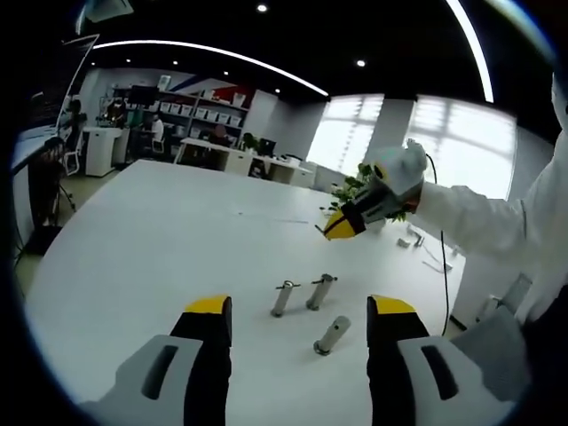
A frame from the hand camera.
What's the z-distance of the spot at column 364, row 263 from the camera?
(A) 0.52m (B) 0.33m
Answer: A
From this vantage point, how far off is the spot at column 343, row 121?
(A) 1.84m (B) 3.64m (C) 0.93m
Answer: B
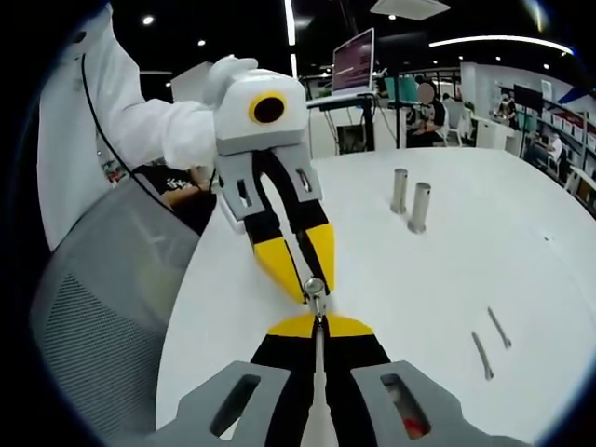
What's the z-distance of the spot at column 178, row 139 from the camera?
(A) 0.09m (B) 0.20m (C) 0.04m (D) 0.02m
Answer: B
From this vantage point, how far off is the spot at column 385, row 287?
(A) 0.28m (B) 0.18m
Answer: B
